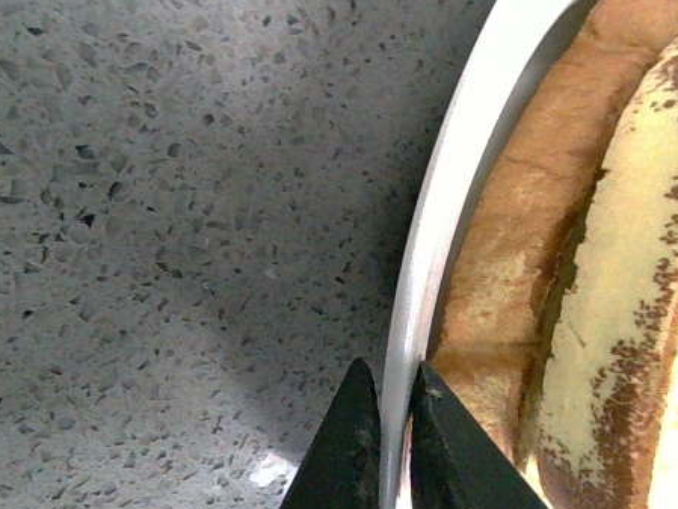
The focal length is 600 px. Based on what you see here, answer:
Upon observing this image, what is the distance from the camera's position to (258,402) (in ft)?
0.41

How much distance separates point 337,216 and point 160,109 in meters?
0.04

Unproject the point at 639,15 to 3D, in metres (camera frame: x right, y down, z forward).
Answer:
(0.051, -0.040, 0.104)

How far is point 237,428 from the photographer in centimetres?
12.2

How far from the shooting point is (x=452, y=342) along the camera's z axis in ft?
0.35

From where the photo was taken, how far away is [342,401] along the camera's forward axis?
0.285ft

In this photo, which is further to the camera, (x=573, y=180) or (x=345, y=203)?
(x=345, y=203)

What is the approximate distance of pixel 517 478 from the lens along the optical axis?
0.236 ft

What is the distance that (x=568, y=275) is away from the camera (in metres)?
0.10

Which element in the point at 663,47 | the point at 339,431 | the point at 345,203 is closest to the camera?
the point at 339,431

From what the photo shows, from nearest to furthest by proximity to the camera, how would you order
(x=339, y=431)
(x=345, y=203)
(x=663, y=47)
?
1. (x=339, y=431)
2. (x=663, y=47)
3. (x=345, y=203)

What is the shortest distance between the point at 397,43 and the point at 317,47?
21mm

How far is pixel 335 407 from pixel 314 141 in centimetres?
5.1

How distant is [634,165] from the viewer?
0.10 meters

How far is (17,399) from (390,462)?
5.8 cm

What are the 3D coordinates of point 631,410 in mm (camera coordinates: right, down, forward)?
(45, 24, 91)

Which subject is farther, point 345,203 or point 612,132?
point 345,203

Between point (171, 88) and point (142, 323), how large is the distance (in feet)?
0.13

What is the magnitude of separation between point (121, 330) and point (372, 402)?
0.04 metres

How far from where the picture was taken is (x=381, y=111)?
0.12m

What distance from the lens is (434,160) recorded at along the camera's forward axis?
86 millimetres

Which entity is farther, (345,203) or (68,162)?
(345,203)

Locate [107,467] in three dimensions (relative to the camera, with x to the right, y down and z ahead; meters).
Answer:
(-0.041, 0.038, 0.105)
